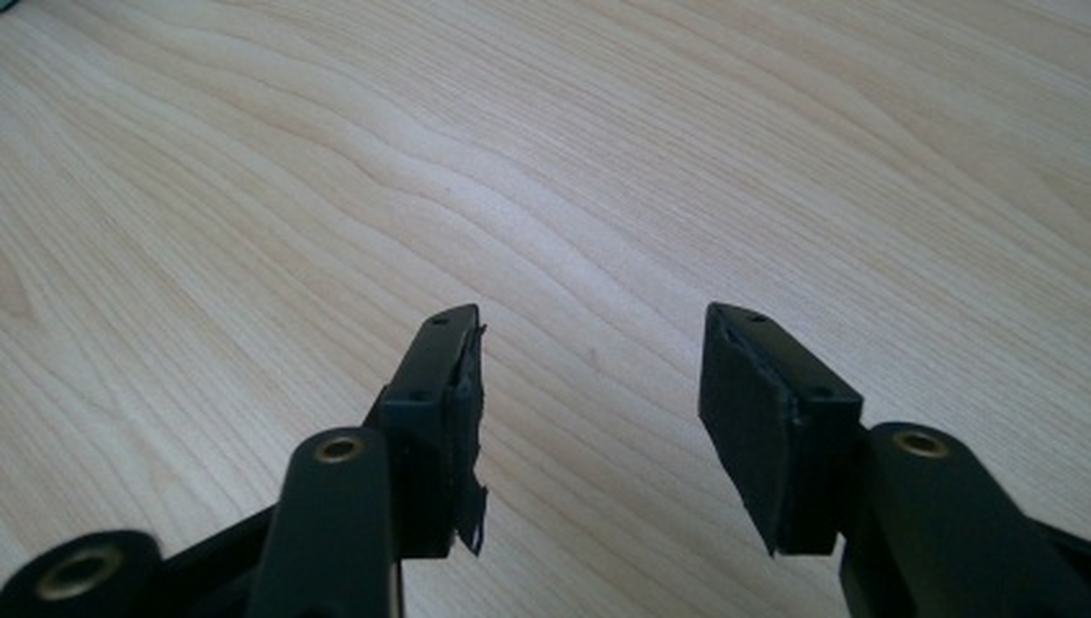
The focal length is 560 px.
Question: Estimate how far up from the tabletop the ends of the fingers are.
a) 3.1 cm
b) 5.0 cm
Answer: b

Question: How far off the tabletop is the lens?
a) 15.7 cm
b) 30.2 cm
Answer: a

